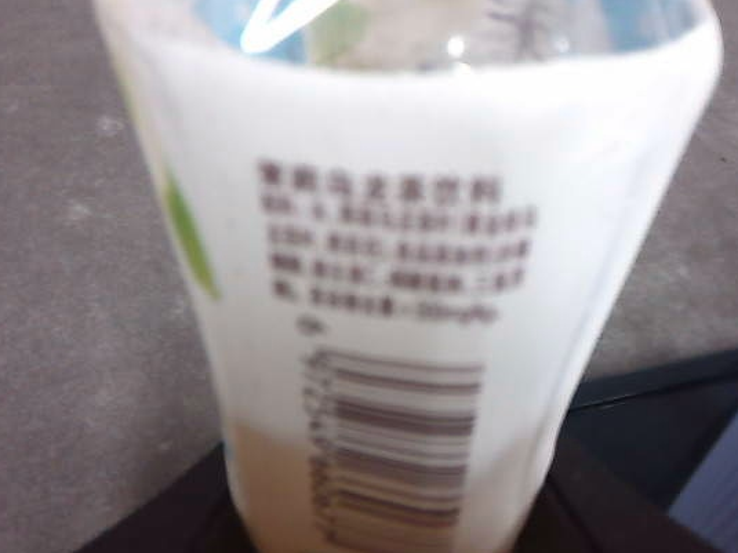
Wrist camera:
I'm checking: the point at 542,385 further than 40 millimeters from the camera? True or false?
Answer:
true
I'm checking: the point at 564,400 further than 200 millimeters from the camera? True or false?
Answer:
false
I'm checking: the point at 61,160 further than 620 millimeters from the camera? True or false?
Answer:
false
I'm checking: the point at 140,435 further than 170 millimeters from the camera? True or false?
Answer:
true
